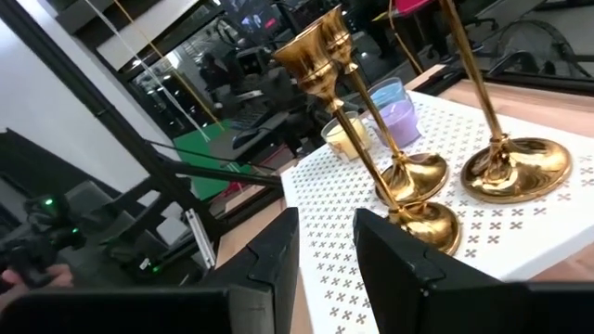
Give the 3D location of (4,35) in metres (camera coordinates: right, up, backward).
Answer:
(-2.693, 1.200, -2.716)

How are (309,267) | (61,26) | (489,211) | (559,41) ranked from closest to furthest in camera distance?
1. (489,211)
2. (309,267)
3. (559,41)
4. (61,26)

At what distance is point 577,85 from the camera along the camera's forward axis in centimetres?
45.6

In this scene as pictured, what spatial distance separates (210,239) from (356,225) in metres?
0.753

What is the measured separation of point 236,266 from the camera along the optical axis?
0.064 metres

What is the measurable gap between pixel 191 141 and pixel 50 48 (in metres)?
3.007

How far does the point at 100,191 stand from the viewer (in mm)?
1397

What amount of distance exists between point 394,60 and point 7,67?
12.293 feet

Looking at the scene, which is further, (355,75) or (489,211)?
(355,75)

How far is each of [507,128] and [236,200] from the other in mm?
800

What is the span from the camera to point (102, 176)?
300.9 centimetres

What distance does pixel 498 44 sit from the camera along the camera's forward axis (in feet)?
5.243

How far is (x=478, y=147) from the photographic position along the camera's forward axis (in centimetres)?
26.0

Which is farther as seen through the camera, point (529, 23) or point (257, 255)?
point (529, 23)

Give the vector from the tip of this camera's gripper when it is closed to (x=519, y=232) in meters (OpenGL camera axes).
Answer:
(0.120, -0.020, -0.069)

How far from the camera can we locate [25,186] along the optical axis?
7.105 ft

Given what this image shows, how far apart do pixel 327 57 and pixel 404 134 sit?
0.611 ft

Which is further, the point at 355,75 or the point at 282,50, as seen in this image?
the point at 355,75

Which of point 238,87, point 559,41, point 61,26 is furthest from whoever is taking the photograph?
point 61,26

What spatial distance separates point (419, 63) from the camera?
8.349ft

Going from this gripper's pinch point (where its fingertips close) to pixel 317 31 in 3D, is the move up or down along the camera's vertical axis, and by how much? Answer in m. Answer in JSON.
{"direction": "up", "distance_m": 0.090}

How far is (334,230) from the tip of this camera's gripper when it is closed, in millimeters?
177

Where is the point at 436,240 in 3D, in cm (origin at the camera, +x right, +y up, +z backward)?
(8.8, -4.7, -19.6)

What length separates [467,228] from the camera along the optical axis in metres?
0.202

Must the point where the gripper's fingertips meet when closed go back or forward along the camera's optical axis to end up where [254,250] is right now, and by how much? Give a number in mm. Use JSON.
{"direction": "back", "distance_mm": 37}

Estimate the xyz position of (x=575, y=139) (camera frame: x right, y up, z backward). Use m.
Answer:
(0.192, 0.020, -0.208)

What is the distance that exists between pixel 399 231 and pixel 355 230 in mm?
20
